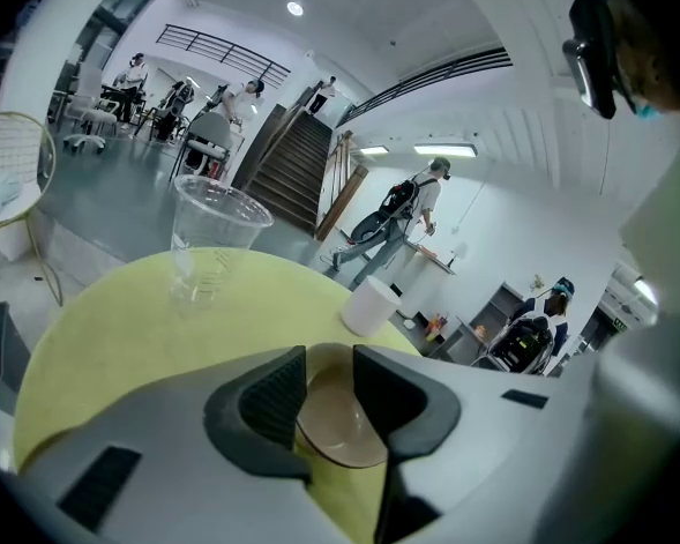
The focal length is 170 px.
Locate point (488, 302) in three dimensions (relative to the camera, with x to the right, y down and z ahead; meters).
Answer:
(1.553, 0.328, 1.520)

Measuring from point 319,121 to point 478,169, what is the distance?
4.990 m

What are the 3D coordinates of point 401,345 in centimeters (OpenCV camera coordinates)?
(14.4, 17.4, 38.7)

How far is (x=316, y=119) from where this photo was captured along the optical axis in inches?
177.55

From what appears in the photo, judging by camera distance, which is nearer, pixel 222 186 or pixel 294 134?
pixel 222 186

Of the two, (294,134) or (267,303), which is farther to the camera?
(294,134)

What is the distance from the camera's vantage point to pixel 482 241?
1.816 m

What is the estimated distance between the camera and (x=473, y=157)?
2.079 metres

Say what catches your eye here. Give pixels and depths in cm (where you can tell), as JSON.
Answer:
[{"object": "white cup", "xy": [374, 306], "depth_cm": 29.4}, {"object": "clear plastic cup", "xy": [210, 244]}, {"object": "bowl", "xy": [337, 429]}]

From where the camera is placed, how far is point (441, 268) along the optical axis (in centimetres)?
176.6

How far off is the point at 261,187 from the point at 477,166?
326.3cm

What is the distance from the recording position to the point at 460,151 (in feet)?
5.786

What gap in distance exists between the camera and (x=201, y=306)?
6.43 inches

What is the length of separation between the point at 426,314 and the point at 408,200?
141.8 cm

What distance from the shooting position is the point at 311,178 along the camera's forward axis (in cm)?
306.1

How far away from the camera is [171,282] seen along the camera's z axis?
152mm

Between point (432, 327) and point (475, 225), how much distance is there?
1.418m

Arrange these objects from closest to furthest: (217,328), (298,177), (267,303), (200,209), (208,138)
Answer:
(200,209)
(217,328)
(267,303)
(208,138)
(298,177)
